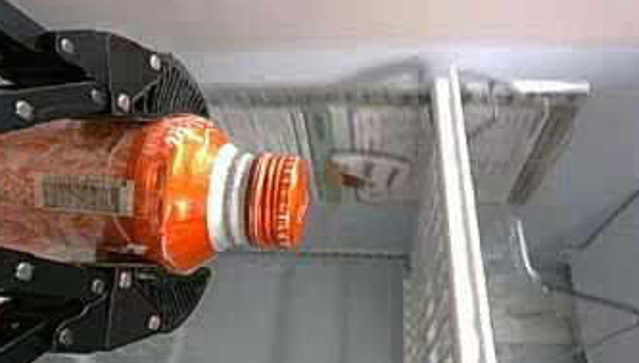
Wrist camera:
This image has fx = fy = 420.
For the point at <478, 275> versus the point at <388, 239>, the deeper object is the point at <388, 239>.
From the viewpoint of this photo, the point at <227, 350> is fifty-one centimetres away.
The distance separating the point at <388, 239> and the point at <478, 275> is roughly thirty-one centimetres.
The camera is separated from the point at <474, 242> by eighteen centimetres.
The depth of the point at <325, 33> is twenty-six centimetres.
